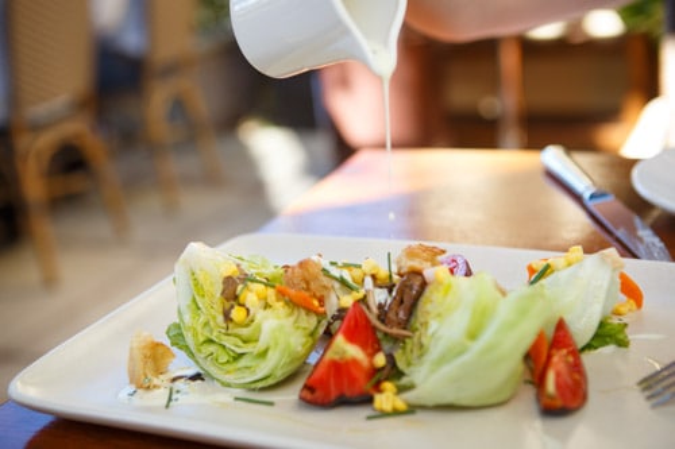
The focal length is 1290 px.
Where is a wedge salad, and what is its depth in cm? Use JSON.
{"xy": [396, 328], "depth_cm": 61.5}
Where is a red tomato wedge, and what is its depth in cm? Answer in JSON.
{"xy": [344, 363], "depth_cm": 59.1}
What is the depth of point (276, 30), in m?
0.667
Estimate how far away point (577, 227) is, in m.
0.824
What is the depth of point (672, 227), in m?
0.816
